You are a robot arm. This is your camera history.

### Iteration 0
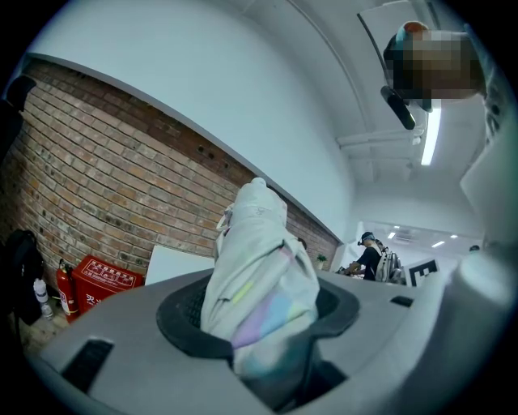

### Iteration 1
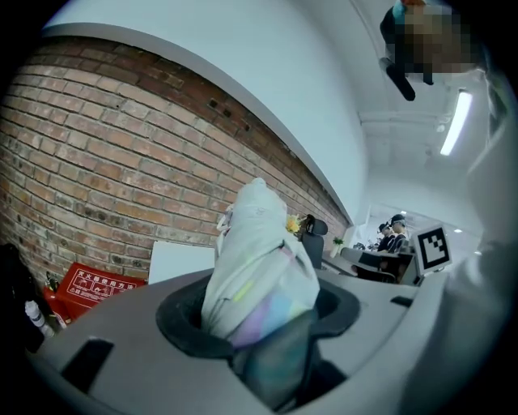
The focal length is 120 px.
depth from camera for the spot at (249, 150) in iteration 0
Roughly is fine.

About 737 millimetres.

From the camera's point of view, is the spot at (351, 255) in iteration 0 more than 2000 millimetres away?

Yes.

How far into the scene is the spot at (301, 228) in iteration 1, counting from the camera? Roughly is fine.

About 1087 millimetres.

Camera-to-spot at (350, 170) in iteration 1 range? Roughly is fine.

About 1277 millimetres.

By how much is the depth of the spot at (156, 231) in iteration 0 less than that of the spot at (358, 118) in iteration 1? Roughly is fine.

673 millimetres.

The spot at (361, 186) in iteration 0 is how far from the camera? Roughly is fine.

About 2704 millimetres.

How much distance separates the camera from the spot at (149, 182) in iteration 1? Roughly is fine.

About 365 millimetres.

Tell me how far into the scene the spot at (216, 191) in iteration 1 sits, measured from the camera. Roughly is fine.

About 544 millimetres.

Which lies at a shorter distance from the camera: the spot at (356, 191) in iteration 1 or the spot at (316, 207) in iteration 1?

The spot at (316, 207) in iteration 1.

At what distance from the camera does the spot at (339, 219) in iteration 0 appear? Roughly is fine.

About 2001 millimetres.

